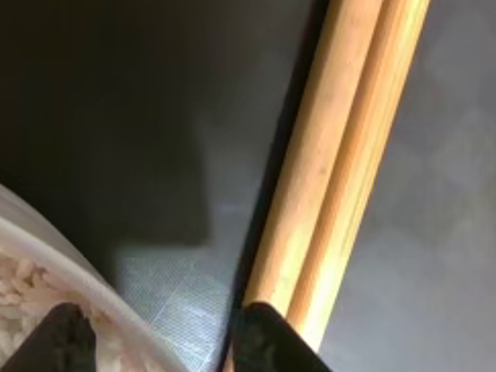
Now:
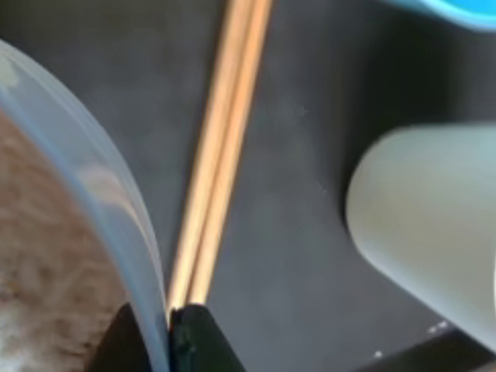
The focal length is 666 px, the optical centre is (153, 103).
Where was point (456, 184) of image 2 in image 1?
out of view
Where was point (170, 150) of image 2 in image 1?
[203, 237]
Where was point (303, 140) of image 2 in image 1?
[491, 220]
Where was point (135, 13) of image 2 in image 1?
out of view
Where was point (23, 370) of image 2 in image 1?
out of view
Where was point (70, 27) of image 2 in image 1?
out of view
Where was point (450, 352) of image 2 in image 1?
out of view
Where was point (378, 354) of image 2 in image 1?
out of view
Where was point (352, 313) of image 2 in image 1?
out of view
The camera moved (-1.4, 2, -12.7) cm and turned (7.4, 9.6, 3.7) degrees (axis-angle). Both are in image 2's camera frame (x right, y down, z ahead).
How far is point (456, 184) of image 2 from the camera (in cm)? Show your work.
Same point in image 1: out of view, so can't triangulate
Estimated depth ≈ 20.3 cm
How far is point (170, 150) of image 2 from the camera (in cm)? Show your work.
Same point in image 1: (203, 237)
Lens distortion: small
With the camera's turn undone = (203, 237) rotated by (-7.4, -9.6, -3.7) degrees = (103, 330)
Shift in y = 330 - 150 = 180 px
Pixels from centre = 330 - 103 = 227 px
Depth = (focal length × move down - pixels from centre × move ahead) / shift = (666 × 2 - 227 × (-12.7)) / 180 = (1332 - (-2882.9)) / 180 = 4214.9 / 180 = 23.4 cm
